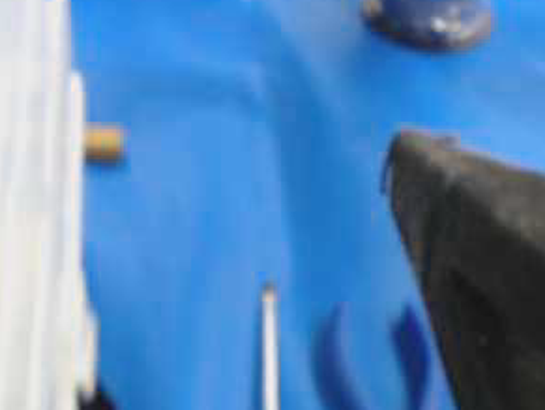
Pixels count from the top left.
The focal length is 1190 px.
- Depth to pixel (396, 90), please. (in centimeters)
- Looks like 62.9 cm.
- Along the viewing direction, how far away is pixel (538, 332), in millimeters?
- About 114 mm from the camera.
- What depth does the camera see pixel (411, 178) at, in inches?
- About 6.0 in from the camera.
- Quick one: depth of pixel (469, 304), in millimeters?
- Estimated at 143 mm.
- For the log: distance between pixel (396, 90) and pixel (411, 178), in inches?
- ~19.0 in
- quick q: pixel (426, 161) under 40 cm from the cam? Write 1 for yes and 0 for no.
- 1
